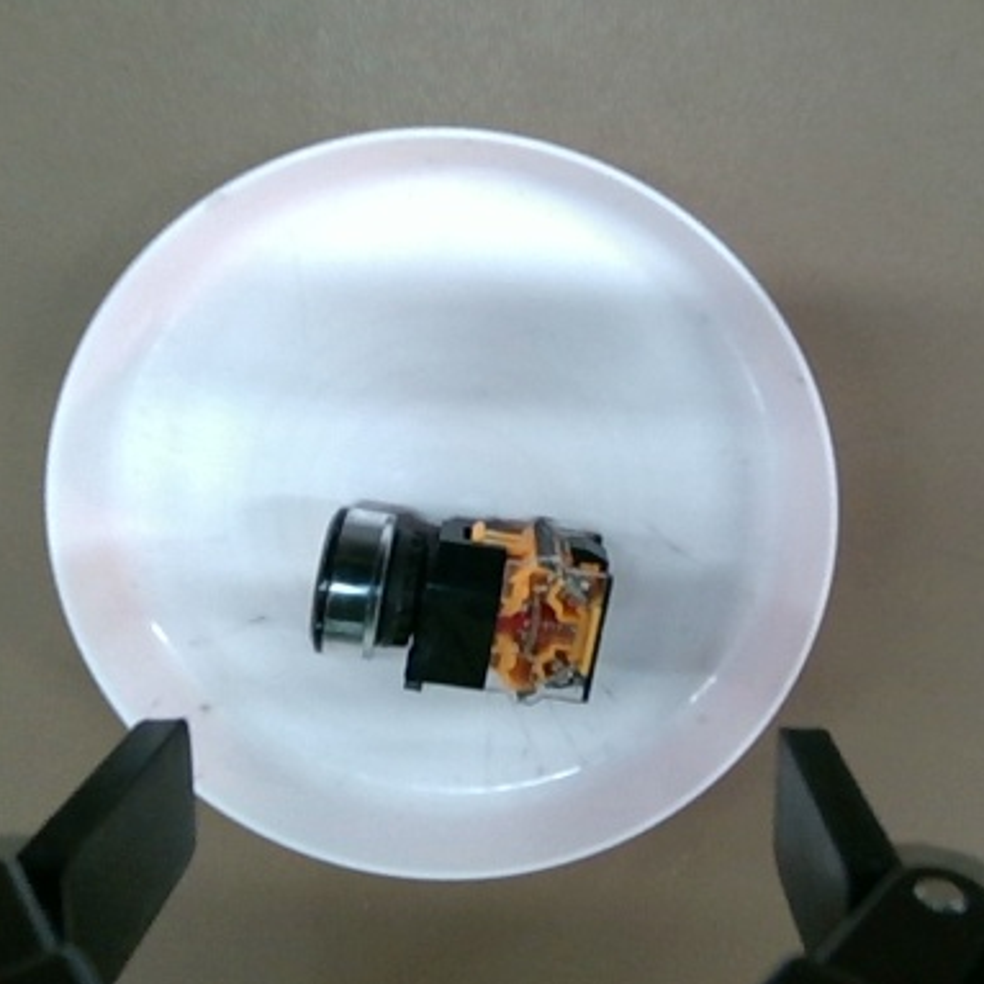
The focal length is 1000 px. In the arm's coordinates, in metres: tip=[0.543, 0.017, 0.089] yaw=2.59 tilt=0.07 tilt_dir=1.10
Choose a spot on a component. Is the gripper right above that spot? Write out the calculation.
Component: at (492, 602)
Going straight down, the gripper lands at: (506, 602)
Gap right in the image: about -0.004 m
Gap up in the image: about 0.000 m
Image right, in the arm's axes = (cos(yaw), sin(yaw)) = (cos(2.59), sin(2.59)) = (-0.852, 0.524)
Image up, in the arm's axes = (-sin(yaw), cos(yaw)) = (-0.524, -0.852)
Move = gap right * image right + gap up * image up = -0.004 * (-0.852, 0.524) + 0.000 * (-0.524, -0.852) = (0.003, -0.002) m
Target = tip + move = (0.543, 0.017) + (0.003, -0.002) = (0.546, 0.015) m
Distance to move = sqrt(0.003^2 + (-0.002)^2) = 0.004 m
Lined up (within 0.02 m)? 0.004 < 0.02, so yes
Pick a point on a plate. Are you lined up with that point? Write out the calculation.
Plate: at (445, 322)
Going straight down, the gripper lands at: (506, 602)
Gap right in the image: about -0.014 m
Gap up in the image: about 0.061 m
Image right, in the arm's axes = (cos(yaw), sin(yaw)) = (cos(2.59), sin(2.59)) = (-0.852, 0.524)
Image up, in the arm's axes = (-sin(yaw), cos(yaw)) = (-0.524, -0.852)
Move = gap right * image right + gap up * image up = -0.014 * (-0.852, 0.524) + 0.061 * (-0.524, -0.852) = (-0.020, -0.059) m
Target = tip + move = (0.543, 0.017) + (-0.020, -0.059) = (0.523, -0.042) m
Distance to move = sqrt((-0.020)^2 + (-0.059)^2) = 0.062 m
Lined up (within 0.02 m)? 0.062 >= 0.02, so no
